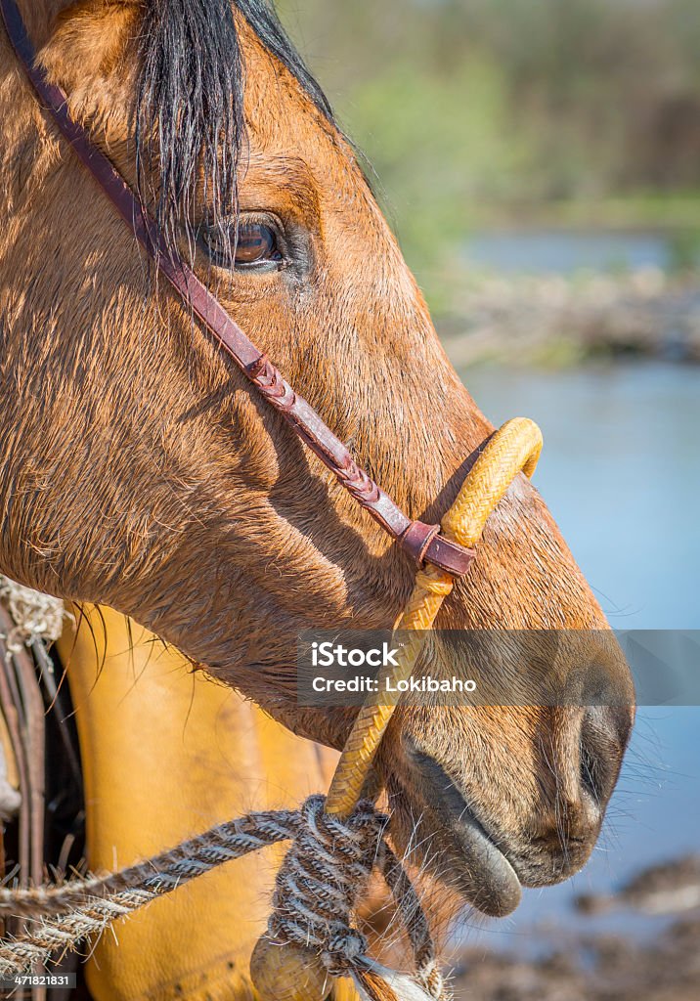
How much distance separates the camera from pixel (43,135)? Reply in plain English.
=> I'd estimate 90.2 centimeters.
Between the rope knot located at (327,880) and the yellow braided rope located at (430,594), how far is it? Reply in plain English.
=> About 18.8 centimeters, straight-line.
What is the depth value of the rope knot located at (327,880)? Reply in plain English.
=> Roughly 90.4 centimeters from the viewpoint.
